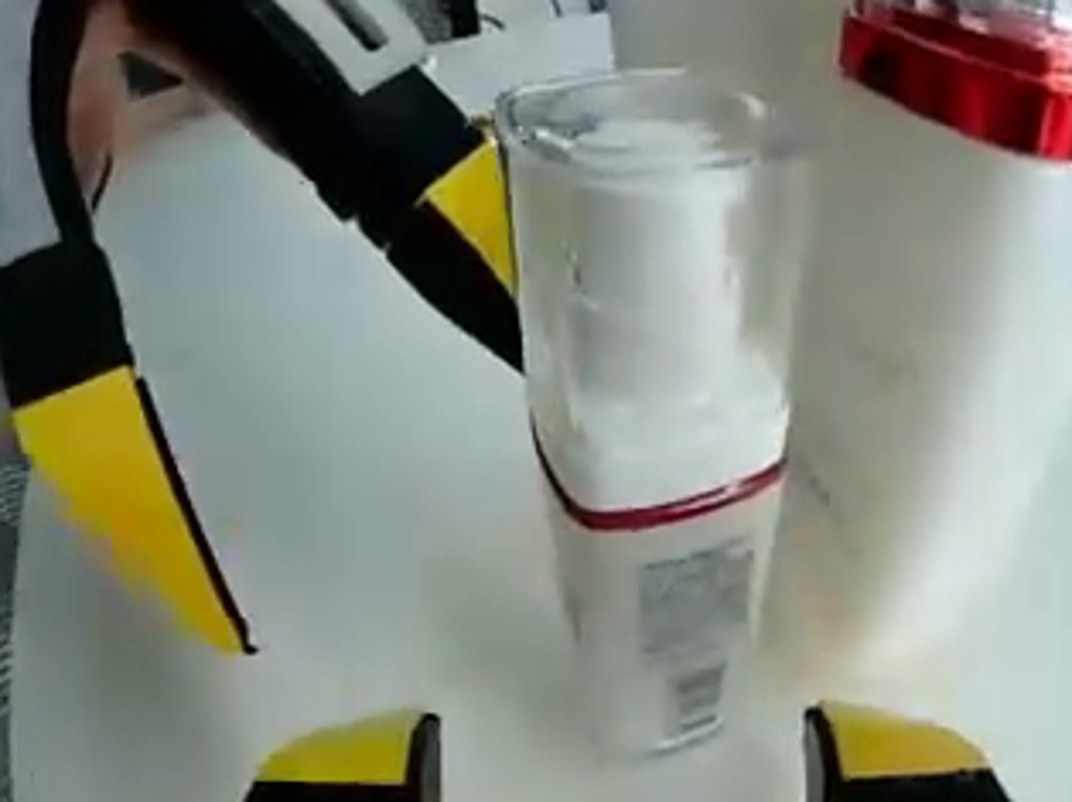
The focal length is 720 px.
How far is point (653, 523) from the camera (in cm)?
7.9
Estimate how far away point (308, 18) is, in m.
0.112
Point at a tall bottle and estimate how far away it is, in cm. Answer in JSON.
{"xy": [991, 117], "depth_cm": 6.4}
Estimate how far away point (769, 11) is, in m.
0.096
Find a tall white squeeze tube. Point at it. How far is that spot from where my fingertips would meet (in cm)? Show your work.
Where the fingertips would meet: at (684, 691), depth ~ 12.8 cm
Tall white squeeze tube: at (657, 185), depth ~ 5.5 cm
Ahead = object depth - fingertip depth = 5.5 - 12.8 = -7.3 cm
Right of the fingertips ~ -0.9 cm
Down from the fingertips ~ -7.2 cm
Straight-line distance = sqrt(ahead**2 + right**2 + down**2) = sqrt((-7.3)**2 + (-0.9)**2 + (-7.2)**2) = 10.3 cm
